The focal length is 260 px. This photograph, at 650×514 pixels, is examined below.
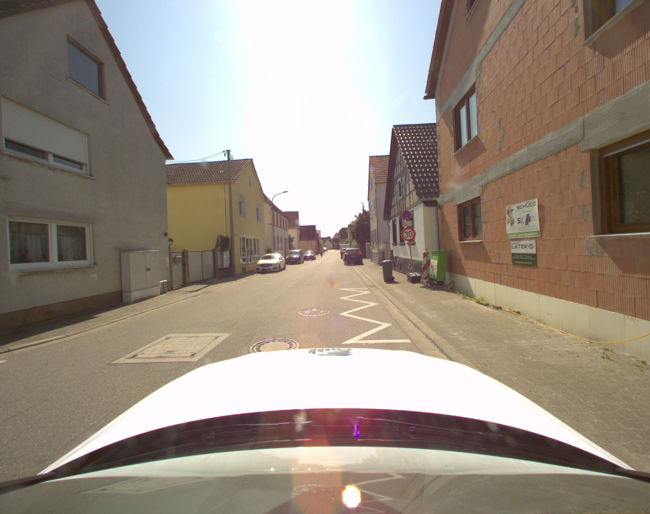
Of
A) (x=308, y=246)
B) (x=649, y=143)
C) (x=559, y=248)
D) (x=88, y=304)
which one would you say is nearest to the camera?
(x=649, y=143)

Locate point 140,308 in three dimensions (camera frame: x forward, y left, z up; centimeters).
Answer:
(824, 567, -155)

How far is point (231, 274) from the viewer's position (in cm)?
1840

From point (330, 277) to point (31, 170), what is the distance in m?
11.7

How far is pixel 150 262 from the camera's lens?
33.2ft

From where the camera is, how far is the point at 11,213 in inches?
242

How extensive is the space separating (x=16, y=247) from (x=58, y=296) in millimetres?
1479

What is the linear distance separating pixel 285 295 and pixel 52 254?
641 centimetres

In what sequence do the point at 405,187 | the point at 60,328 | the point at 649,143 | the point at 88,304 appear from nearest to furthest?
the point at 649,143 → the point at 60,328 → the point at 88,304 → the point at 405,187

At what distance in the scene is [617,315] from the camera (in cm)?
350

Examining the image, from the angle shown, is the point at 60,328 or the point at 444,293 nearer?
the point at 60,328

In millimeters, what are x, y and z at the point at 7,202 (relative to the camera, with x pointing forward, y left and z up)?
(6078, 7285, 1235)

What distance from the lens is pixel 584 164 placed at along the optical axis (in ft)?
12.5

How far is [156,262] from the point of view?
1041 centimetres

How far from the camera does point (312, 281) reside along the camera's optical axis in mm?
12789

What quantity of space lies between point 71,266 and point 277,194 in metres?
18.2

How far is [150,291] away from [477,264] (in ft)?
36.7

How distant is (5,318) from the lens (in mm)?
6050

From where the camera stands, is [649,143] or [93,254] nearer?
[649,143]

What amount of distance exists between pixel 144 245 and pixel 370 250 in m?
22.0

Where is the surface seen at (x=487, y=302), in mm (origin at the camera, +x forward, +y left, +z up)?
(6831, -4194, -1141)

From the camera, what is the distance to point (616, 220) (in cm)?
363

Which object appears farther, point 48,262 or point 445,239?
point 445,239
